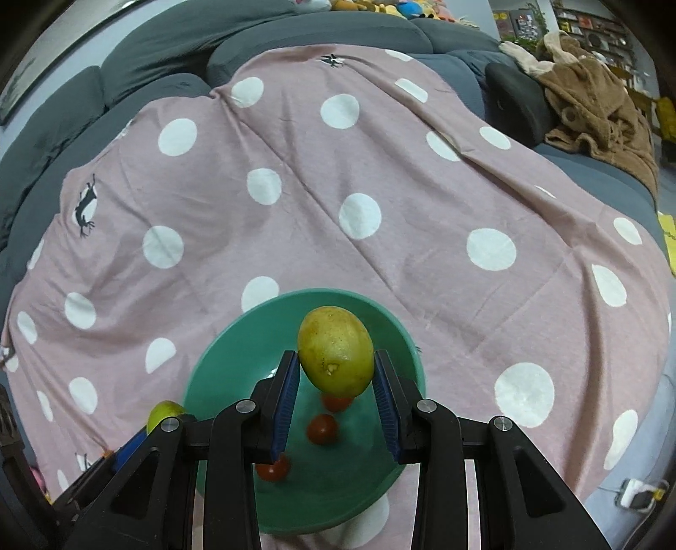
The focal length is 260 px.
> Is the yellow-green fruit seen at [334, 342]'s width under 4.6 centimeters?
Yes
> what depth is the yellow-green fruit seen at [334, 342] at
Around 10.4 centimeters.
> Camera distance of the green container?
Close to 17.5 centimeters.
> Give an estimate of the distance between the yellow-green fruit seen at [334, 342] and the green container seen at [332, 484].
Close to 15.9 centimeters.
